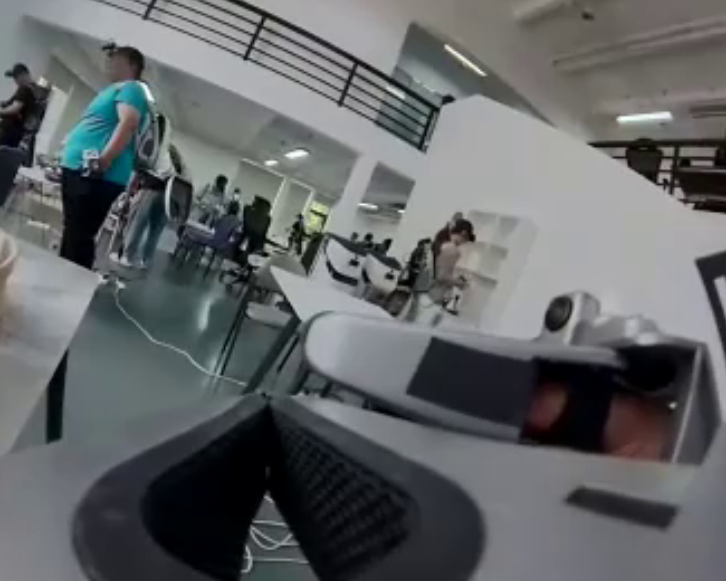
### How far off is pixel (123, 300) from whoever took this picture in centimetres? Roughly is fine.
around 213 cm

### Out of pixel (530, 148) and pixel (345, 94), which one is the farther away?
pixel (345, 94)

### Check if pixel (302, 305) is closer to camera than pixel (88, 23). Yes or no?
yes

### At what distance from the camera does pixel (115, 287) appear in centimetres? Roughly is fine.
around 225 cm

